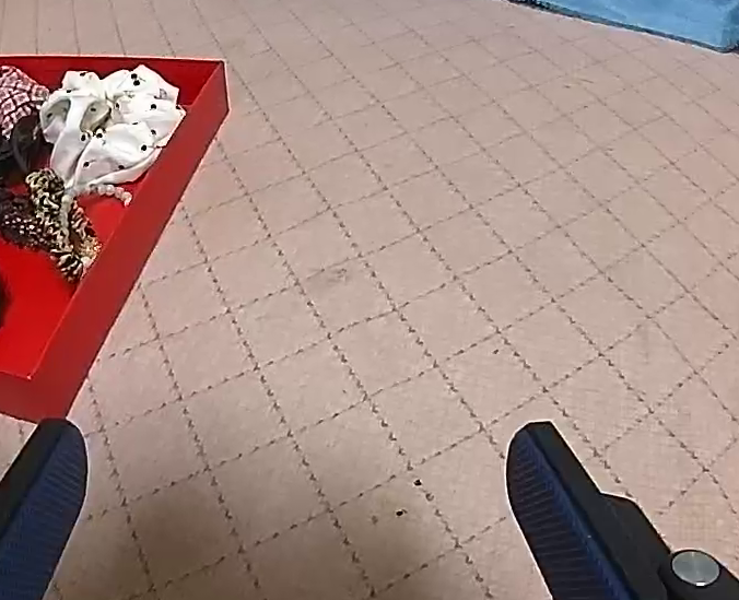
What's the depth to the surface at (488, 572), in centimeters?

about 21.3 cm

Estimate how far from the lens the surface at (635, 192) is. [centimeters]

about 35.1 cm

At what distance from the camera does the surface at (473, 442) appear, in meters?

about 0.250 m

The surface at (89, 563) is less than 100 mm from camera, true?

no

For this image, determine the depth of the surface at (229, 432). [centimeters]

about 24.8 cm

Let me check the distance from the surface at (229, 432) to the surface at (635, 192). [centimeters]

about 25.1 cm

